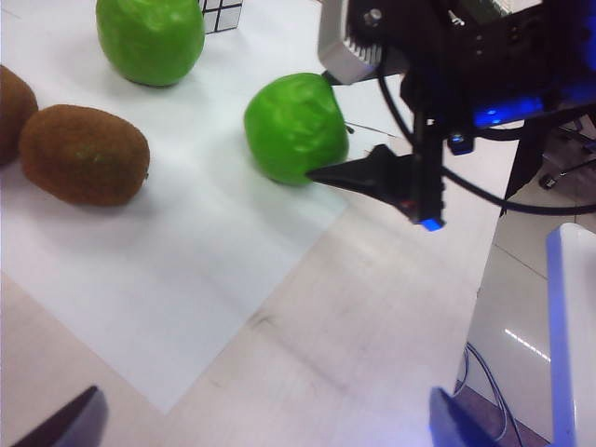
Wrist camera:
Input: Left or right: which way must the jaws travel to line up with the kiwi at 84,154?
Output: left
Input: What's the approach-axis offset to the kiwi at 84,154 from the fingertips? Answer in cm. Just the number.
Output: 16.1
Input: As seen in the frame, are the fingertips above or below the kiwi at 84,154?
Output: below
